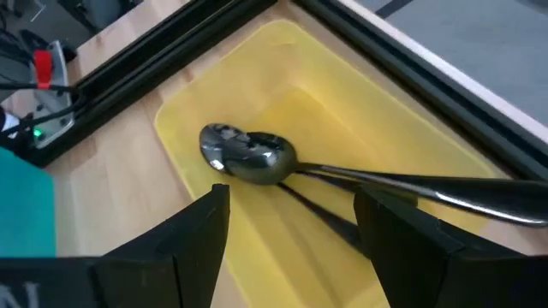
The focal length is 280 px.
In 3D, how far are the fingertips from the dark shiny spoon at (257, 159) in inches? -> 3.9
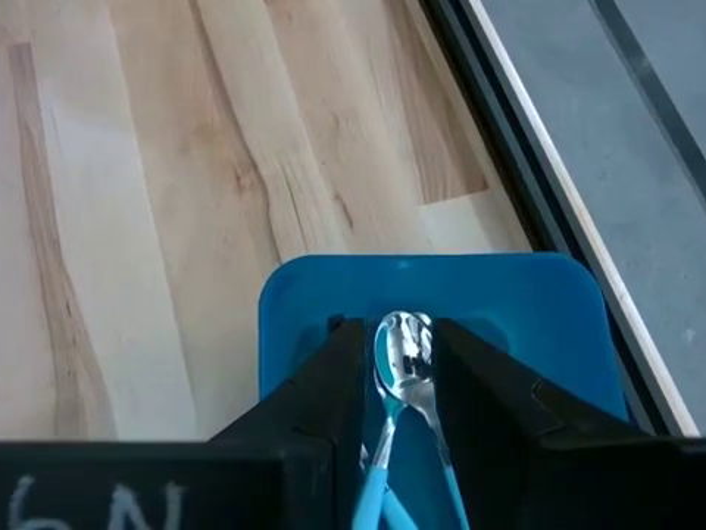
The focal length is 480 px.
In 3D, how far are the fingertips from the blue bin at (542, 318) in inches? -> 4.0
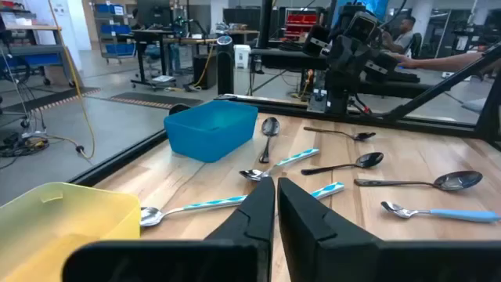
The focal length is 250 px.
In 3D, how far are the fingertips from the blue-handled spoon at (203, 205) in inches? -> 10.1
